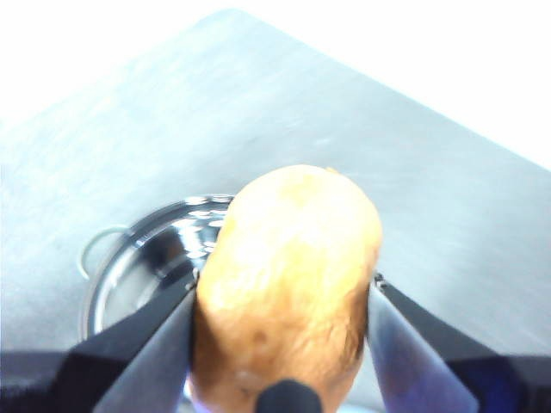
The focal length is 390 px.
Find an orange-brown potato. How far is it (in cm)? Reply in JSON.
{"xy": [281, 288], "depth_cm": 11.9}
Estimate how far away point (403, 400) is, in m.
0.112
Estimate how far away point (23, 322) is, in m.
0.499
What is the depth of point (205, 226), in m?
0.448
